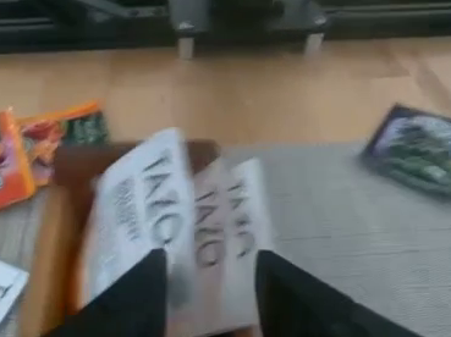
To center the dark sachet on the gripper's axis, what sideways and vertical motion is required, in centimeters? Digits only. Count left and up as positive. (-15.2, +0.3)
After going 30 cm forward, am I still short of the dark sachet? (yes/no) No
